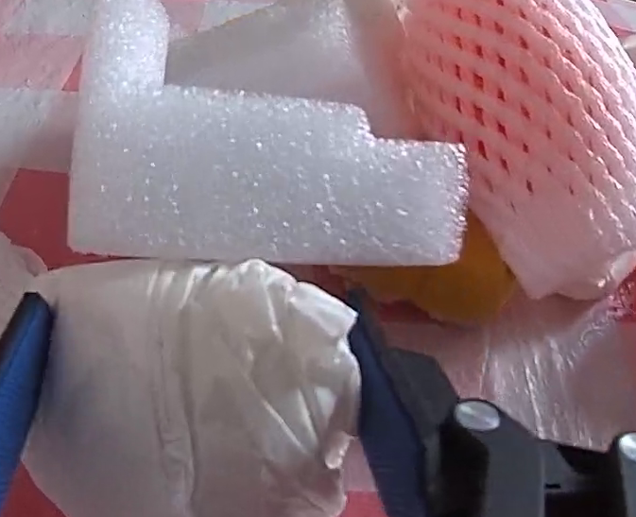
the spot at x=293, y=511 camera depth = 10 cm
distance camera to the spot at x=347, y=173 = 12 cm
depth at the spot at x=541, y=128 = 14 cm
